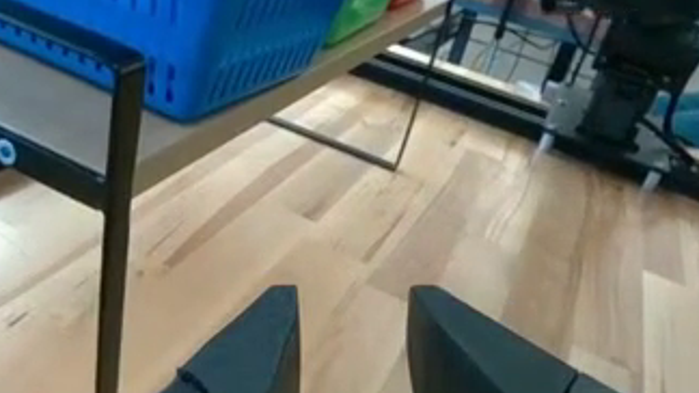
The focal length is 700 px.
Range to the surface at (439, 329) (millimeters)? 90 millimeters
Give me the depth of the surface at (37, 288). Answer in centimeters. 35.1 centimeters
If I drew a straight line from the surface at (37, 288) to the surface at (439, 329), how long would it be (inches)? 12.4 inches
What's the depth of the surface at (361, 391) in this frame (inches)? 13.7 inches
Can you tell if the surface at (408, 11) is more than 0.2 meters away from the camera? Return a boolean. true
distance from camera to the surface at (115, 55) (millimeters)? 164 millimeters
